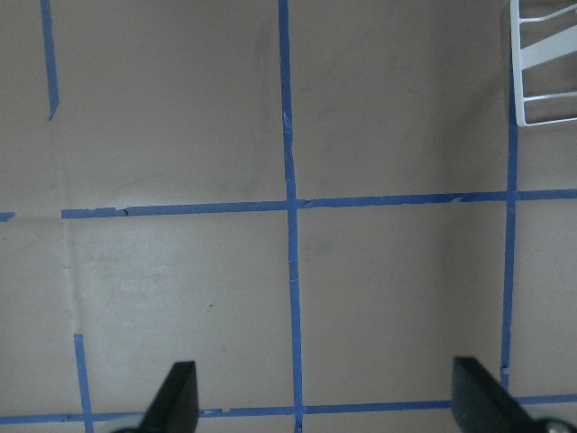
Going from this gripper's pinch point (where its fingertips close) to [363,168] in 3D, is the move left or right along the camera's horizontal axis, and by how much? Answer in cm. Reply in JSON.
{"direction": "right", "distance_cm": 6.7}

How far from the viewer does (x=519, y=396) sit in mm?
485

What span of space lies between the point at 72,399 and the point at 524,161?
0.573 metres

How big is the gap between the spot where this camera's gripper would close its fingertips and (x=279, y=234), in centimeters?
30.2

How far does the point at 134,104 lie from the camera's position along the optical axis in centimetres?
44.0

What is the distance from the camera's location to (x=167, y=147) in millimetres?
446

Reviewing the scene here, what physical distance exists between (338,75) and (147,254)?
28.2cm

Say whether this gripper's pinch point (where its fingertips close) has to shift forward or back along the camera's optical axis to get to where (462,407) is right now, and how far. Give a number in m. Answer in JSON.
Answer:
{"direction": "back", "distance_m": 0.023}

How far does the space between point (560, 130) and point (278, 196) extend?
1.012 ft

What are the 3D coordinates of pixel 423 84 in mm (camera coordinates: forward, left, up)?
(438, -139, 138)

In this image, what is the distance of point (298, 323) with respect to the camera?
47.3 cm

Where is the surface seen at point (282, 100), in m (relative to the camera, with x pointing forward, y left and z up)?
(0.440, 0.008, 0.122)

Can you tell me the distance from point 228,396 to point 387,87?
38.7cm

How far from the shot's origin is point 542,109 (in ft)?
1.441

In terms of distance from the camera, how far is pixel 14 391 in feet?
1.583

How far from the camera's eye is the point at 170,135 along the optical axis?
1.460ft

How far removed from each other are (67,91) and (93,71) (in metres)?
0.035

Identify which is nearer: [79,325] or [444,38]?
[444,38]

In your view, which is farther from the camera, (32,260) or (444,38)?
(32,260)

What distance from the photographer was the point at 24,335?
47.3cm

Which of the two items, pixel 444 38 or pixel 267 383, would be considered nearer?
pixel 444 38

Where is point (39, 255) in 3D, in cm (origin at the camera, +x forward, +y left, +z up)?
(46.1, 27.7, -4.3)

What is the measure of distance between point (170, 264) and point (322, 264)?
167 mm

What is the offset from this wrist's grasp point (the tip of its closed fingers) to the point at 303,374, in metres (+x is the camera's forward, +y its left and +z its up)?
(0.321, -0.003, -0.124)

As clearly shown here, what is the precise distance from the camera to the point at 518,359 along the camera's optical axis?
0.479 meters
